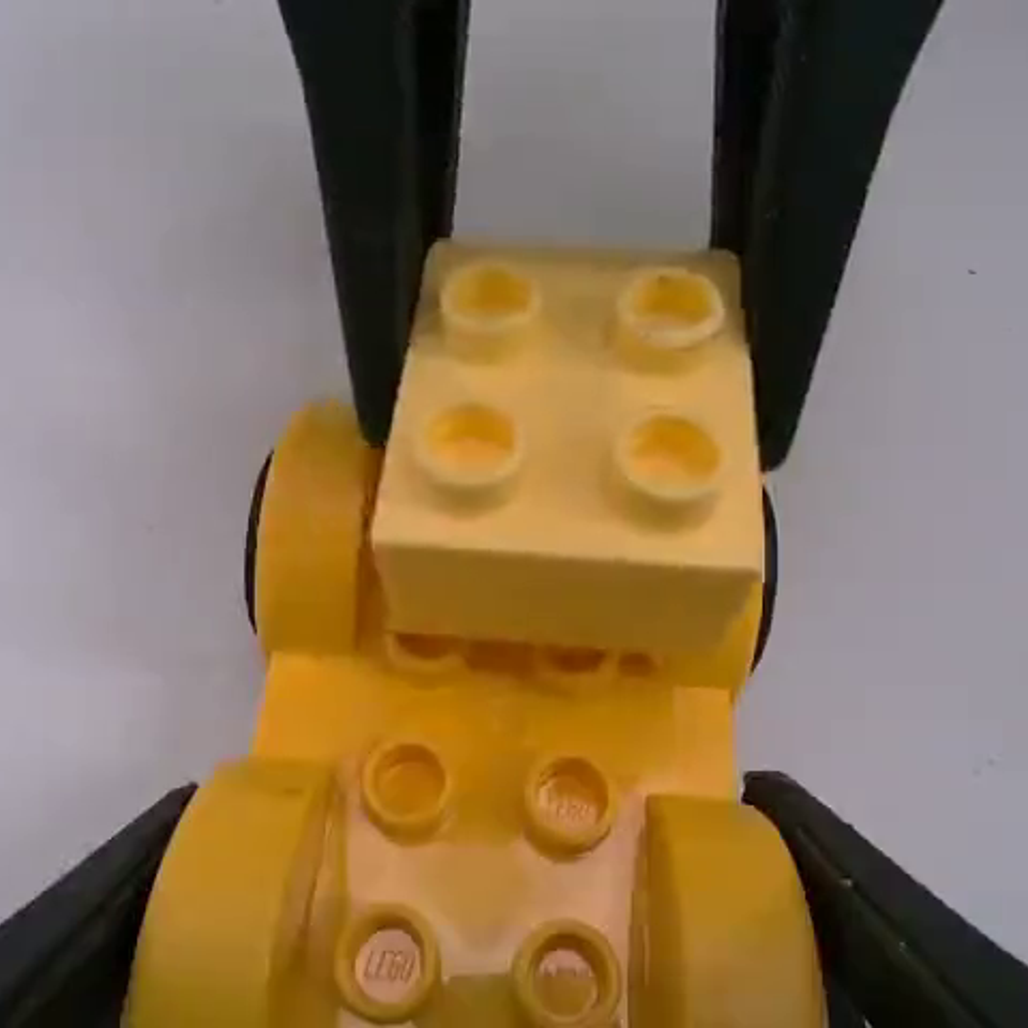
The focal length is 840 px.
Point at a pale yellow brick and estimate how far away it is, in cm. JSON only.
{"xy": [572, 395], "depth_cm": 7.7}
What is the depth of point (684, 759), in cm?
8.9
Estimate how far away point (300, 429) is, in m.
0.098
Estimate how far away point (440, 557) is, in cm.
7.2
